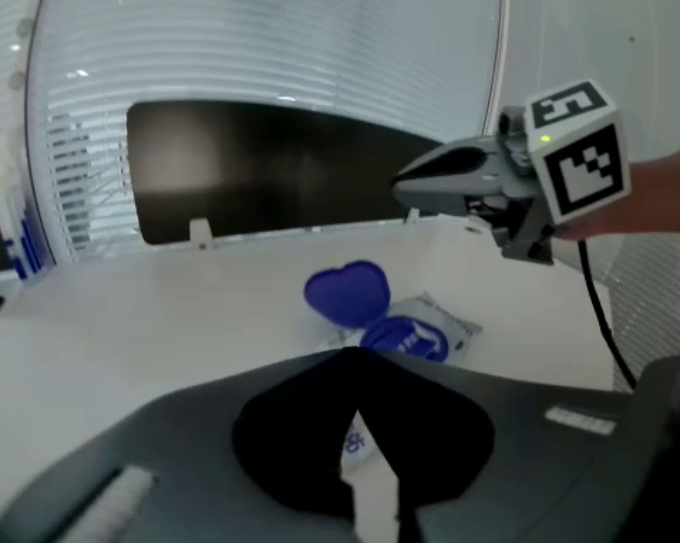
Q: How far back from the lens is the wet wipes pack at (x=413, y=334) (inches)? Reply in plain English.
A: Maybe 8.6in.
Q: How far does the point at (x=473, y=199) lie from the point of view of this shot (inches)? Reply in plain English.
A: It's about 5.4in away.
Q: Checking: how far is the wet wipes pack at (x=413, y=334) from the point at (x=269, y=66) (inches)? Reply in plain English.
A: Somewhere around 18.9in.
